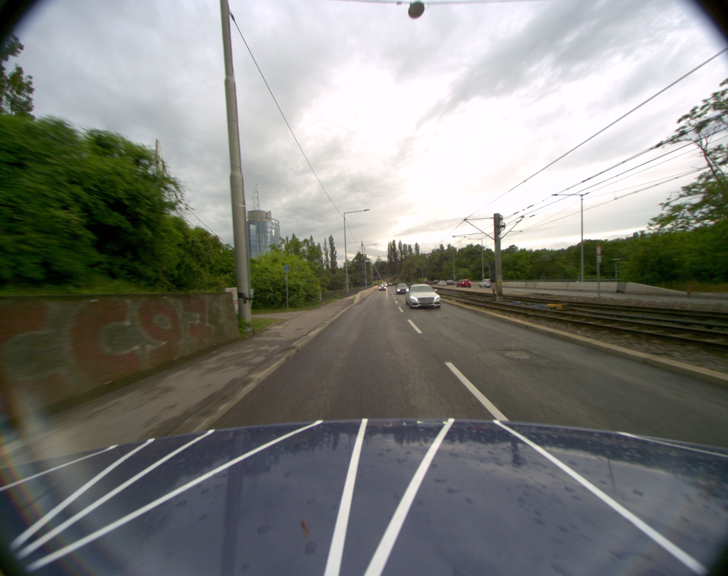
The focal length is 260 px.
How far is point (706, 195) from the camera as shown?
18224 mm

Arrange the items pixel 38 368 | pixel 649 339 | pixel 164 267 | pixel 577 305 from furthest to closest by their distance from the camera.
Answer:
pixel 577 305, pixel 164 267, pixel 649 339, pixel 38 368

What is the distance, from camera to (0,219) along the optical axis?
3.90 metres

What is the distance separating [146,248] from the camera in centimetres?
678

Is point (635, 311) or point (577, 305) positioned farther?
point (577, 305)

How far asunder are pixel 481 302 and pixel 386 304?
719cm

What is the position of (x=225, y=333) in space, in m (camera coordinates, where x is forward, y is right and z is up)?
(6.74, -3.68, -1.11)

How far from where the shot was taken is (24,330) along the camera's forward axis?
2954 mm

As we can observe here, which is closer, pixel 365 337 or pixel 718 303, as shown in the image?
pixel 365 337

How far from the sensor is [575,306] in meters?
13.4

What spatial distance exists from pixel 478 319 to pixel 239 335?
899cm

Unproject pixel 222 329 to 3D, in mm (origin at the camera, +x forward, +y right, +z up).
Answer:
(6620, -3706, -1007)

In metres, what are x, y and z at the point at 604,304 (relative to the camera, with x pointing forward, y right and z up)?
(14.33, 13.38, -0.74)

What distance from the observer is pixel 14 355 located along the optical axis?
9.30 ft

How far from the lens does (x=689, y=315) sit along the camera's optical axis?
9.75 m

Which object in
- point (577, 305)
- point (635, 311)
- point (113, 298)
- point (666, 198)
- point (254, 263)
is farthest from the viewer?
point (666, 198)

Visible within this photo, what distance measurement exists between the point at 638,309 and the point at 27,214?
1981 centimetres

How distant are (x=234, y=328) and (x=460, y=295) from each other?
2310 cm

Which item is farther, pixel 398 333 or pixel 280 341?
pixel 398 333

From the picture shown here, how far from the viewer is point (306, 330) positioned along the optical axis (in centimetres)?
942

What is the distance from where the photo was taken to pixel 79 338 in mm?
3467

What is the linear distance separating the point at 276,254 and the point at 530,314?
17.5 m

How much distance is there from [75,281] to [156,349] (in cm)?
193
